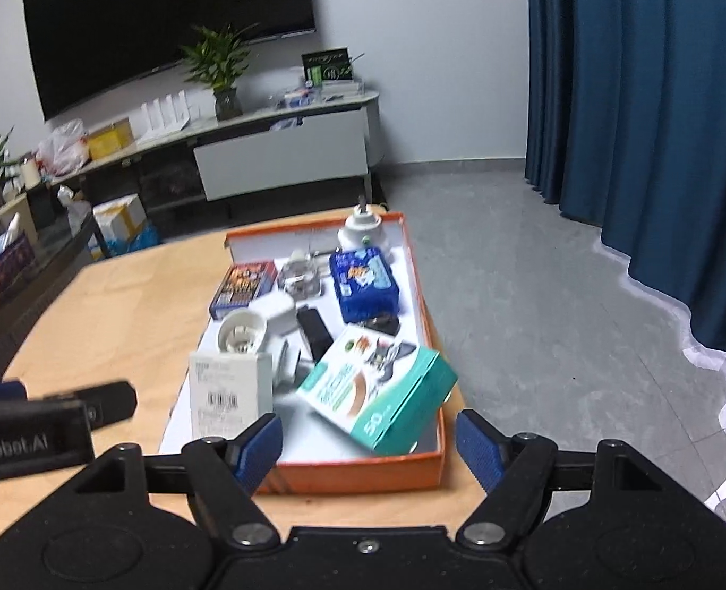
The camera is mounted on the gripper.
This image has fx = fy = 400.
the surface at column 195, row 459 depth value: 3.2 inches
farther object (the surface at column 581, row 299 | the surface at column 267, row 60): the surface at column 267, row 60
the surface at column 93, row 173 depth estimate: 51.8 inches
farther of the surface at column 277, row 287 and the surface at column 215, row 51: the surface at column 215, row 51
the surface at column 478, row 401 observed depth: 29.7 inches
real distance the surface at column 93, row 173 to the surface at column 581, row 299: 72.1 inches
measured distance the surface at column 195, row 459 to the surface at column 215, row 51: 61.1 inches
